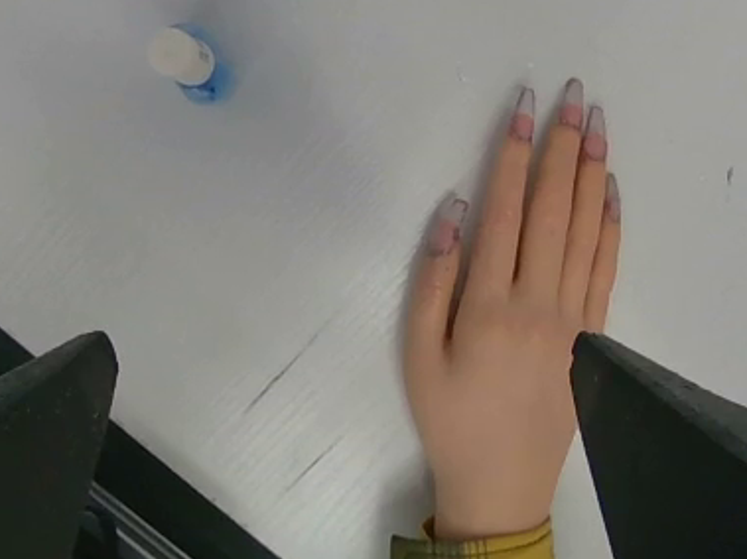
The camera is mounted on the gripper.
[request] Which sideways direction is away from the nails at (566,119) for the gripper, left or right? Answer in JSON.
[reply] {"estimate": "left"}
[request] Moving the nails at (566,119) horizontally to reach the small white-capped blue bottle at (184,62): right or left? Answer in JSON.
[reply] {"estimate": "left"}
